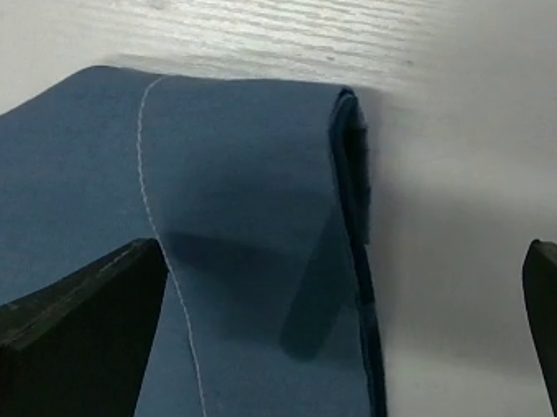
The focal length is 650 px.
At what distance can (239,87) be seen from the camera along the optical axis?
16.4 centimetres

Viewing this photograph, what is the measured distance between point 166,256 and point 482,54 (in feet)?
0.315

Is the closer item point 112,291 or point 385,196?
point 112,291

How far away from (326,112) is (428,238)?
4.2cm

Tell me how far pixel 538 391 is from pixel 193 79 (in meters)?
0.120

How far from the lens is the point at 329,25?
0.158 m

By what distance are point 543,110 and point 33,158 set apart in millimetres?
136

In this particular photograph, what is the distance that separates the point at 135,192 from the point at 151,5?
4.9cm

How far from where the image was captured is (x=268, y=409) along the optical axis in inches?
7.18

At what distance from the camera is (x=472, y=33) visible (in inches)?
5.88

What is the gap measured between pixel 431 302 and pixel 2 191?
12.3cm

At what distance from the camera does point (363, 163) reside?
0.531 feet

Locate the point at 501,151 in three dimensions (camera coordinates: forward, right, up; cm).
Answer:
(15.4, 5.5, 1.4)

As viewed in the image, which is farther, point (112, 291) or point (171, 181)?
point (171, 181)

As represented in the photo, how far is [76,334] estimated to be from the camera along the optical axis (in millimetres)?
108

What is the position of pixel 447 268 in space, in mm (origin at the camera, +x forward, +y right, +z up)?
(164, 43, -15)

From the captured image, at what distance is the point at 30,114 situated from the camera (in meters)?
0.183

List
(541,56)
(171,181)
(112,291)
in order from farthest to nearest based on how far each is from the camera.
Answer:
(171,181) > (541,56) > (112,291)

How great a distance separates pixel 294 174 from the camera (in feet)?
0.516

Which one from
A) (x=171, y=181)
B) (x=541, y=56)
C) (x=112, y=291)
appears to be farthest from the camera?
(x=171, y=181)

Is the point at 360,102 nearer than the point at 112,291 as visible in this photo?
No

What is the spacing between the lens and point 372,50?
156 millimetres

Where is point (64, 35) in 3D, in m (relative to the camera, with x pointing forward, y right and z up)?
(0.176, -0.057, 0.047)
